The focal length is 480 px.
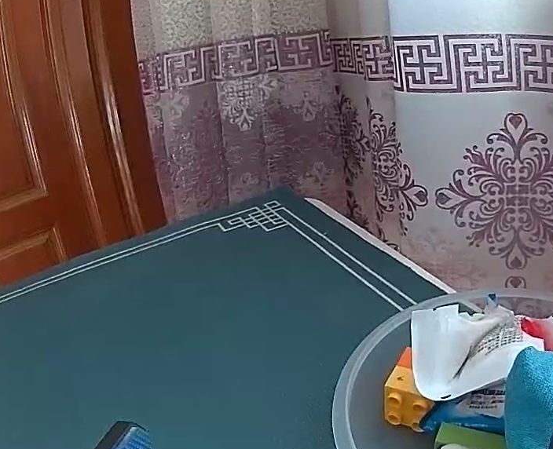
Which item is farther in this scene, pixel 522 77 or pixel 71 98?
pixel 71 98

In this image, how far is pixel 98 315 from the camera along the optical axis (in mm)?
437

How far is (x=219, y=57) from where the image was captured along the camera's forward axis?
0.55 metres

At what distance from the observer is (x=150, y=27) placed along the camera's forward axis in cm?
56.2

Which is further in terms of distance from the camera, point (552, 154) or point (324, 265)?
point (324, 265)

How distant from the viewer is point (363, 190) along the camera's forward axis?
659 millimetres

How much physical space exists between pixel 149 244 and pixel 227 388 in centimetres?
27.6

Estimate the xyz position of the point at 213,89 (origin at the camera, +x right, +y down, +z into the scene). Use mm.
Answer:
(-79, -164, 570)

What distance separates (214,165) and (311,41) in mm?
194

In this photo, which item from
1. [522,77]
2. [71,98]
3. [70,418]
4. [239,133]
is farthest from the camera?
[71,98]

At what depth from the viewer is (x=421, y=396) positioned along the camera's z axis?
251 mm

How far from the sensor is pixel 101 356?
1.248ft

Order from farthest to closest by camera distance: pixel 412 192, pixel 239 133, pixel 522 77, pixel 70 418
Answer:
pixel 239 133, pixel 412 192, pixel 522 77, pixel 70 418

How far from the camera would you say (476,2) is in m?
0.34

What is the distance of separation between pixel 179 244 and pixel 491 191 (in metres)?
0.34

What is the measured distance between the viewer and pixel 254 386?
326 mm

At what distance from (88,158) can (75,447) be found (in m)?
0.68

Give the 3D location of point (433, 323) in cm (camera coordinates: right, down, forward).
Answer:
(8.0, 5.0, 23.5)

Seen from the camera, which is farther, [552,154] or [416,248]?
[416,248]

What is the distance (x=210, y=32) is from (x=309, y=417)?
0.45 m

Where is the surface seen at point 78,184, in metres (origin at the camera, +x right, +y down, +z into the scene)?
(-0.385, -0.085, 0.880)

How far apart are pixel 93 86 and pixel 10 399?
0.65 meters

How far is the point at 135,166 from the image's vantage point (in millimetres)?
919
